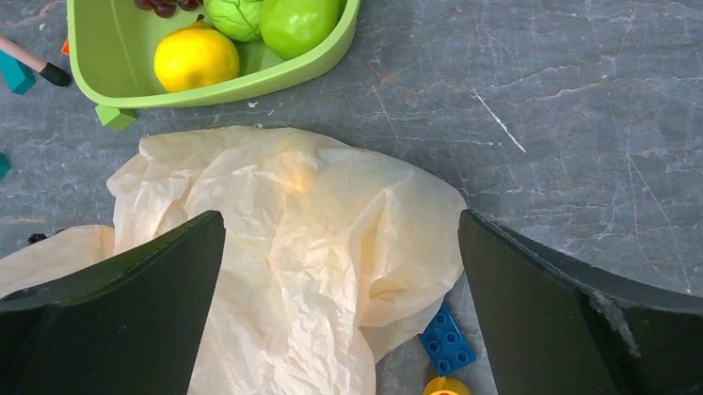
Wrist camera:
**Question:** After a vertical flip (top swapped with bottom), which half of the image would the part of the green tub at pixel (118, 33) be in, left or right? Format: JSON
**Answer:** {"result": "left"}

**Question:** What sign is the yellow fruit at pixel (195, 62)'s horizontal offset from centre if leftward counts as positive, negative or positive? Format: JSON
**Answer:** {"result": "positive"}

